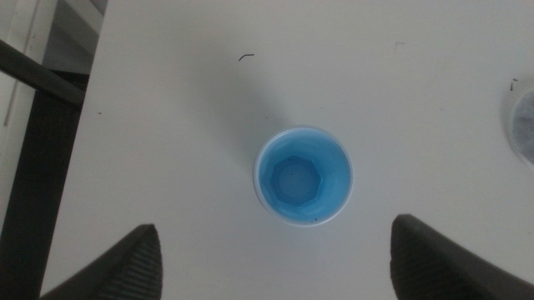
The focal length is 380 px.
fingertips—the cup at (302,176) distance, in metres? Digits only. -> 0.231
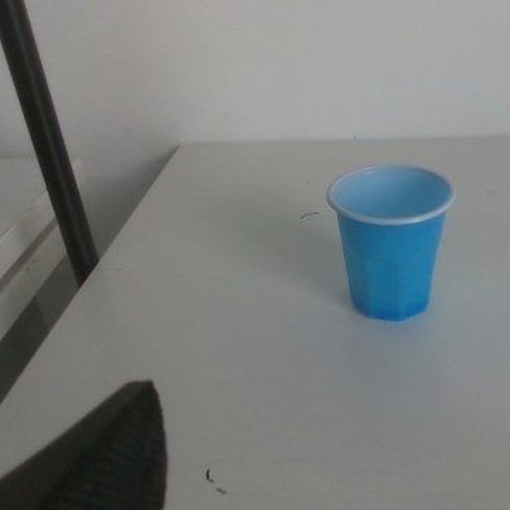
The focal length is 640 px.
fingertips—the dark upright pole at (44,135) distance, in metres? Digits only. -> 0.379
